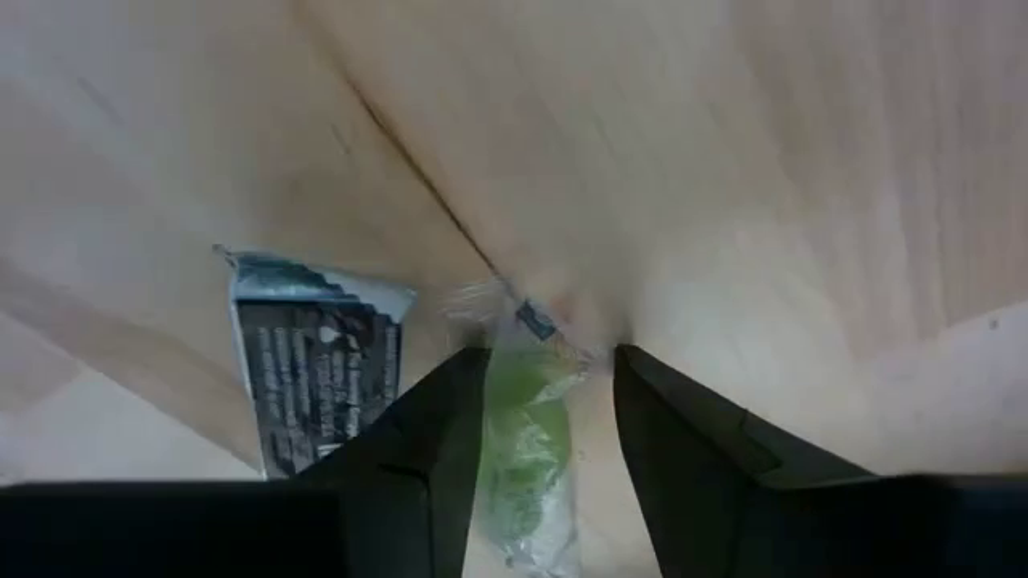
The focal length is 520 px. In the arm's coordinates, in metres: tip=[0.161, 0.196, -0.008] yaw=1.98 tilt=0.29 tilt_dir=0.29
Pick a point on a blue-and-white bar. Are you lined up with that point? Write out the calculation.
Blue-and-white bar: at (315, 378)
Where the gripper would land: (561, 375)
Error right in the picture ≈ -0.049 m
Error up in the picture ≈ 0.005 m
Picture right, in the arm's axes = (cos(yaw), sin(yaw)) = (cos(1.98), sin(1.98)) = (-0.398, 0.917)
Picture up, in the arm's axes = (-sin(yaw), cos(yaw)) = (-0.917, -0.398)
Move = error right × picture right + error up × picture up = -0.049 × (-0.398, 0.917) + 0.005 × (-0.917, -0.398) = (0.015, -0.047) m
Goal = tip + move = (0.161, 0.196) + (0.015, -0.047) = (0.176, 0.149) m
Distance to move = √(0.015² + (-0.047)²) = 0.049 m
Lined up (within 0.02 m)? 0.049 ≥ 0.02, so no
